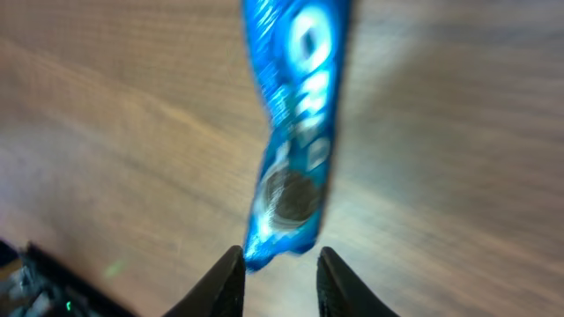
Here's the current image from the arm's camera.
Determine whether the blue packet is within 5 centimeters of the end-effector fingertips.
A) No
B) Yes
A)
